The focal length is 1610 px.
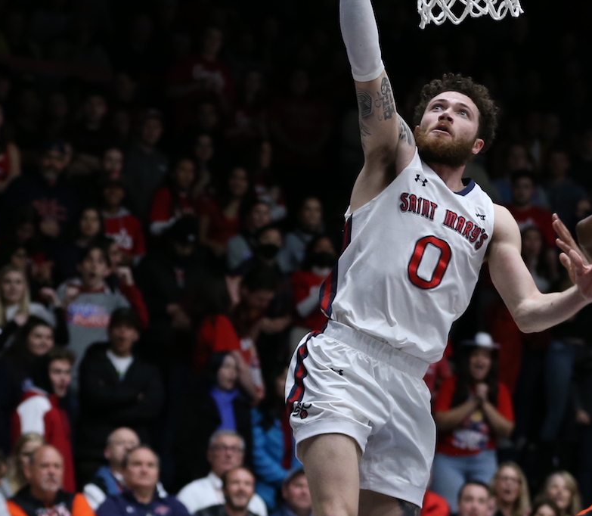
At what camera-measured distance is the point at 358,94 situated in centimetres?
550

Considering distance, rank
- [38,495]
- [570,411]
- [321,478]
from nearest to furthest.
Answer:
[321,478], [38,495], [570,411]

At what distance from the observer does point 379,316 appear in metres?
5.72

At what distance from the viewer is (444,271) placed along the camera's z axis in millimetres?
5759

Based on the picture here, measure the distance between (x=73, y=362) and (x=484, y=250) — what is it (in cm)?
583

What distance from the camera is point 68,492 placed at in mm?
10811

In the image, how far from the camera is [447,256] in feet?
18.9

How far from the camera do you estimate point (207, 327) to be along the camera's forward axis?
11915mm

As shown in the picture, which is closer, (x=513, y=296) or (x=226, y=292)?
(x=513, y=296)

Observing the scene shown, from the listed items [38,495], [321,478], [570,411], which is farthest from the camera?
[570,411]

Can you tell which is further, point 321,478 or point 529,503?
point 529,503

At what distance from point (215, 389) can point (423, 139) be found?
6065 mm

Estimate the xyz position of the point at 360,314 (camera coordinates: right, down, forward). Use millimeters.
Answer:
(229, 200, 5729)

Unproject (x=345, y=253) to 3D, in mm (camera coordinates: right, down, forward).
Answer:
(177, -17, 5815)

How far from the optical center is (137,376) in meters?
11.3

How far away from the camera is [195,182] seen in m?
13.1

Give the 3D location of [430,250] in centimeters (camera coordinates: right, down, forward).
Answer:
(48, -3, 573)

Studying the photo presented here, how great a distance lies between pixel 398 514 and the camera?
5710 millimetres

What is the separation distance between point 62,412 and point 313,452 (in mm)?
5916

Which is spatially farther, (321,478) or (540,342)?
(540,342)

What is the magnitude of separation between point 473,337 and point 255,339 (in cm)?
206

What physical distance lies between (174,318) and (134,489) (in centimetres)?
169

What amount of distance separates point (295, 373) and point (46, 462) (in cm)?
517
